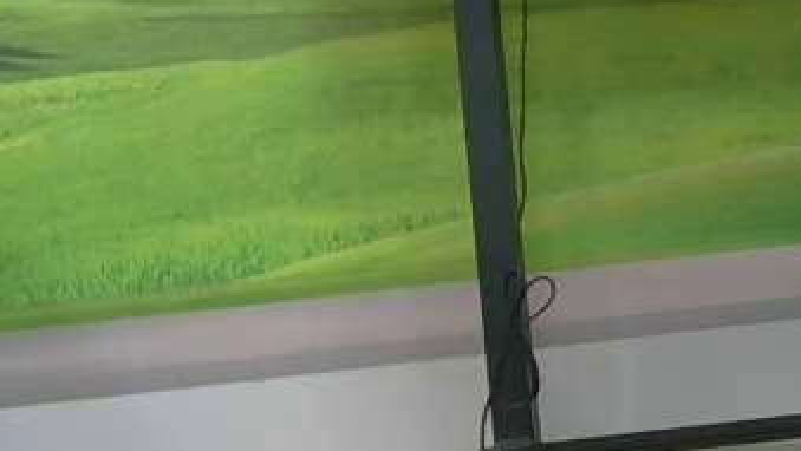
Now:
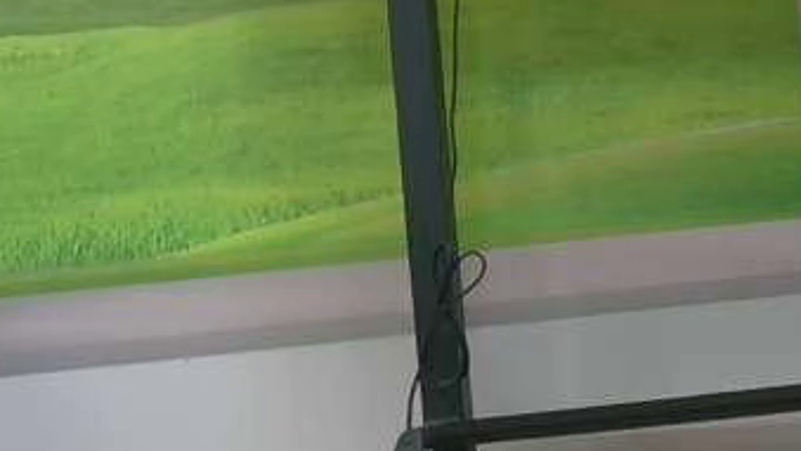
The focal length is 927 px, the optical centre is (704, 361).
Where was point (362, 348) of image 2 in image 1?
[434, 369]
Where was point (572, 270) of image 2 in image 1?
[633, 291]
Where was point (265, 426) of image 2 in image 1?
[337, 445]
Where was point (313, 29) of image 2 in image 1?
[380, 60]
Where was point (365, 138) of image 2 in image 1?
[431, 164]
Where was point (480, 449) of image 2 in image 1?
out of view
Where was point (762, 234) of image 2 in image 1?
out of view
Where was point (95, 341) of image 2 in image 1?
[175, 363]
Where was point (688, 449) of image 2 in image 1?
out of view
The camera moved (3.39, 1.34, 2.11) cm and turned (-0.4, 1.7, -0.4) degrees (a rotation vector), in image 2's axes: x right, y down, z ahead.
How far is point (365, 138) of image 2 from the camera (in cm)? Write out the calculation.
Same point in image 1: (431, 164)
Lens distortion: small
Without the rotation = (431, 164) rotated by (0.4, -1.7, 0.4) degrees = (402, 153)
Parallax in x = 402 - 365 = 37 px
Pixels from centre = 402 - 704 = -302 px
Depth = (focal length × move right - pixels from centre × move ahead) / parallax = (927 × 3.39 - (-302) × 2.11) / 37 = (3142.53 - (-637.22)) / 37 = 3779.75 / 37 = 102.2 cm
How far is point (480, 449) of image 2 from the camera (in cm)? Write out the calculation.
Same point in image 1: out of view, so can't triangulate
Estimated depth ≈ 100.8 cm
